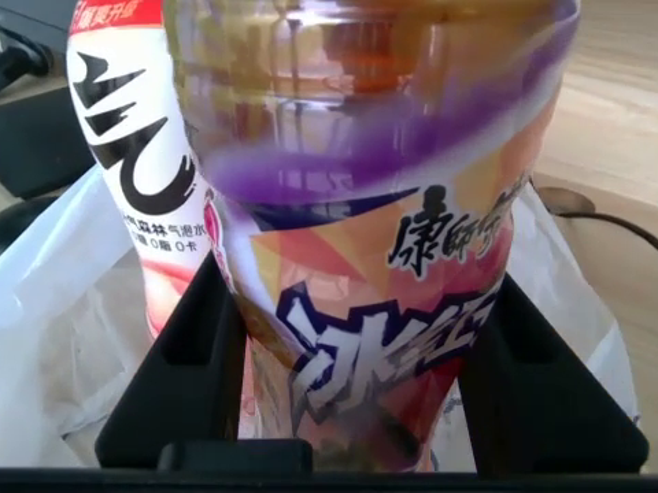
<question>What distance separates point (241, 123) from the camera?</question>
<answer>Approximately 0.061 meters.</answer>
<question>From the camera, how far is point (277, 456)?</question>
<answer>Approximately 0.062 meters.</answer>
<question>nearer the camera? point (98, 278) or point (361, 432)</question>
<answer>Point (361, 432).</answer>
<question>Which lies at a shorter distance from the camera: point (385, 182) or point (549, 249)?</question>
<answer>Point (385, 182).</answer>
<question>If you measured straight from point (385, 182) to point (277, 456) with a ruler, what would you get?</question>
<answer>Approximately 0.041 meters.</answer>
